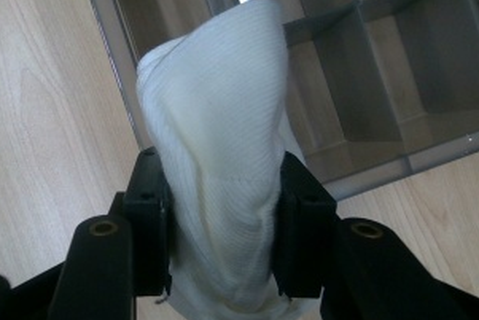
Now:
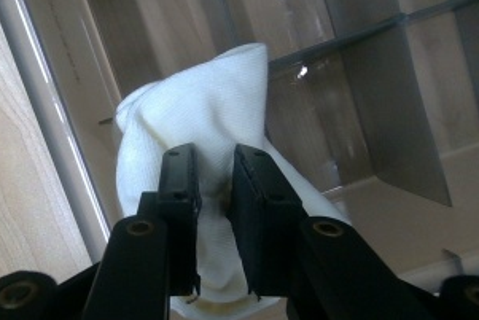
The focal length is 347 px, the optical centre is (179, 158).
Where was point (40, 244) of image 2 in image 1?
[64, 197]
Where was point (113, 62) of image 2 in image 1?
[135, 43]
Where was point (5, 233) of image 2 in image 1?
[33, 187]
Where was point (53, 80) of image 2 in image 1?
[119, 20]
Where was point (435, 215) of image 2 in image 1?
[391, 147]
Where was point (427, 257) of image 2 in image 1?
[386, 160]
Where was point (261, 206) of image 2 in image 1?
on the gripper
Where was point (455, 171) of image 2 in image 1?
[404, 129]
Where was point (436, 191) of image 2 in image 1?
[391, 133]
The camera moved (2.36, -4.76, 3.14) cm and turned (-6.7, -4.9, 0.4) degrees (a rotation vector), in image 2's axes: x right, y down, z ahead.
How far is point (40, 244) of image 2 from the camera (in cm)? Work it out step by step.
Same point in image 1: (64, 197)
Lens distortion: small
Corrected for the turn = (64, 197) rotated by (6.7, 4.9, -0.4) degrees = (97, 156)
Disparity in y = 156 - 244 = -88 px
Pixels from centre = 156 - 158 = -2 px
Depth = (focal length * move down - pixels from centre * move ahead) / disparity = (347 * (-4.76) - (-2) * 3.14) / (-88) = (-1651.72 - (-6.28)) / (-88) = -1645.44 / (-88) = 18.7 cm
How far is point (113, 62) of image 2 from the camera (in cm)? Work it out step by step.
Same point in image 1: (135, 43)
Lens distortion: small
Corrected for the turn = (135, 43) rotated by (6.7, 4.9, -0.4) degrees = (163, -3)
Disparity in y = -3 - 62 = -65 px
Pixels from centre = -3 - 158 = -161 px
Depth = (focal length * move down - pixels from centre * move ahead) / disparity = (347 * (-4.76) - (-161) * 3.14) / (-65) = (-1651.72 - (-505.54)) / (-65) = -1146.18 / (-65) = 17.6 cm
